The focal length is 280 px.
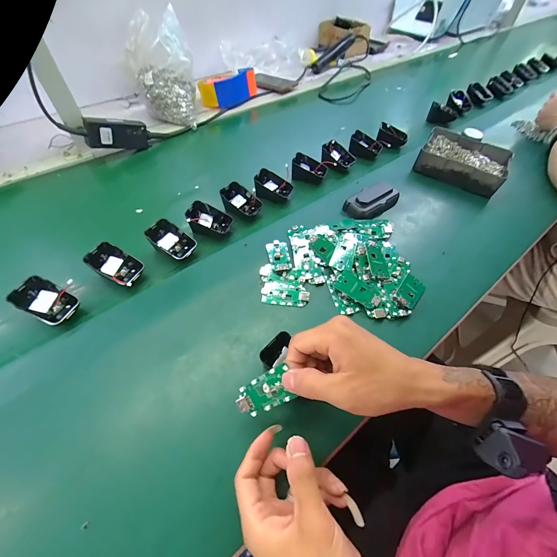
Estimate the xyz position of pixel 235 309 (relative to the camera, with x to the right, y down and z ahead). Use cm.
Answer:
(-5.8, 4.1, 37.4)

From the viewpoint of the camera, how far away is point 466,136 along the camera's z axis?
61.9cm

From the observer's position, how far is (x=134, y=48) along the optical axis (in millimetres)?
678

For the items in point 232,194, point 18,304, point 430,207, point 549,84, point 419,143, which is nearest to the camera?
point 18,304

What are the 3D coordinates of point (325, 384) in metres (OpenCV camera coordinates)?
(0.037, 0.085, 0.224)

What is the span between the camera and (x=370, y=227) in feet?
1.506

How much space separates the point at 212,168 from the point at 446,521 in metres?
0.871

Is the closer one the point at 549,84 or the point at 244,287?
the point at 244,287

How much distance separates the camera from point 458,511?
35.1 centimetres

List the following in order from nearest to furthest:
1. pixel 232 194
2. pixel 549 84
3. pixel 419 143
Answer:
pixel 232 194, pixel 419 143, pixel 549 84

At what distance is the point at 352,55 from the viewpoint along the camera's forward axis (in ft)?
3.434

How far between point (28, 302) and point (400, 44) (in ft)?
4.939

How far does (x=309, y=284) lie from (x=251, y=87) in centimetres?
65.9

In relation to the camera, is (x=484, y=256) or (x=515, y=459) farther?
(x=484, y=256)

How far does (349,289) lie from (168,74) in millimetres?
664

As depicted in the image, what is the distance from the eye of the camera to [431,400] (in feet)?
0.751

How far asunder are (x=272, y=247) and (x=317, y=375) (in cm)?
23.9

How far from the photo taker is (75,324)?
36.0cm

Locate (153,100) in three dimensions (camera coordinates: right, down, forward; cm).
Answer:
(-28.9, -41.0, 64.7)

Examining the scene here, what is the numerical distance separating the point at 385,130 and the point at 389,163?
92mm

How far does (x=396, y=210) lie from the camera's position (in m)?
0.507

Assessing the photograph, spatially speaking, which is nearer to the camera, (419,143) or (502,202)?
(502,202)

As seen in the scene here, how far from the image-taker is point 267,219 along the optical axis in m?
0.491
